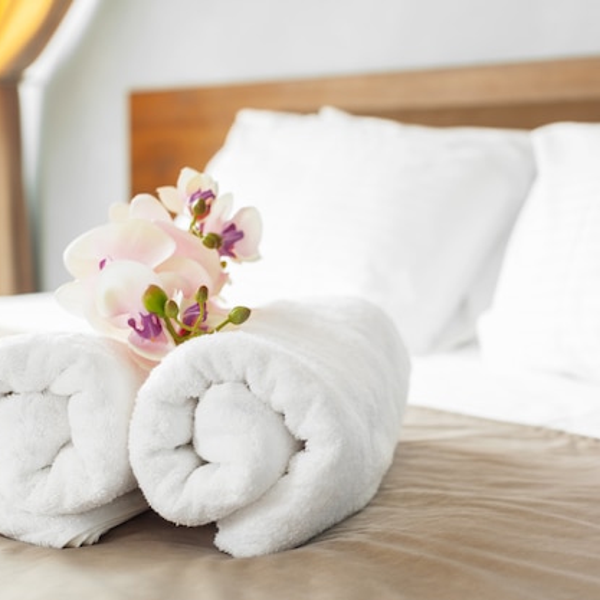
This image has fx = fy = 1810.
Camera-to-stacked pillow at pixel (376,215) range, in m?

roughly 3.4 m

